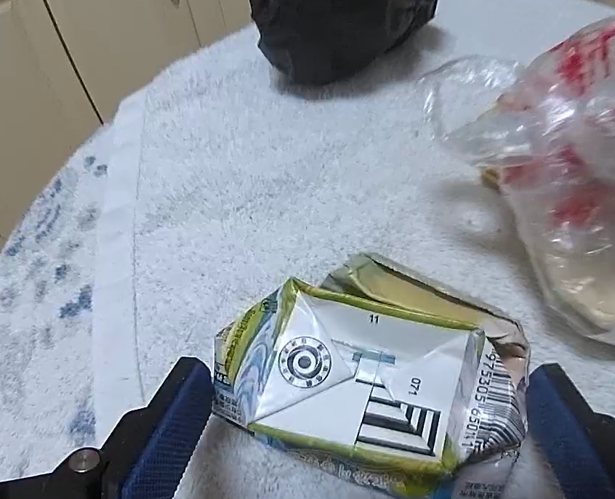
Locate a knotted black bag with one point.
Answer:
(337, 23)

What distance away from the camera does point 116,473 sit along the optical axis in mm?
72

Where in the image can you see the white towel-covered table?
[294,176]

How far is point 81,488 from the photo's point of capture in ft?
0.22

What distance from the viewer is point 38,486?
0.07 metres

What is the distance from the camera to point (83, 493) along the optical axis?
0.07m

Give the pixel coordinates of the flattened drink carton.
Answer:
(374, 386)

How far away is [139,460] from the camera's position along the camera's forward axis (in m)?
0.08
